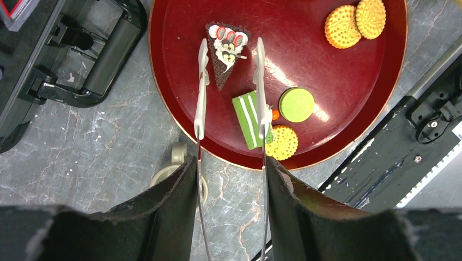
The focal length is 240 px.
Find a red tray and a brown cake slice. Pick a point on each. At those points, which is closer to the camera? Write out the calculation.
Red tray: pixel (348, 76), depth ≈ 30.7 cm
Brown cake slice: pixel (222, 74), depth ≈ 26.7 cm
Comparison: 26.7 < 30.7
Closer to the camera: brown cake slice
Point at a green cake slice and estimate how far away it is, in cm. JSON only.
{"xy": [244, 101], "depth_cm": 27.4}
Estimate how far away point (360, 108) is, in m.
0.32
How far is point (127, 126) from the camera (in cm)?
29.8
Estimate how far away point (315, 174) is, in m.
0.34
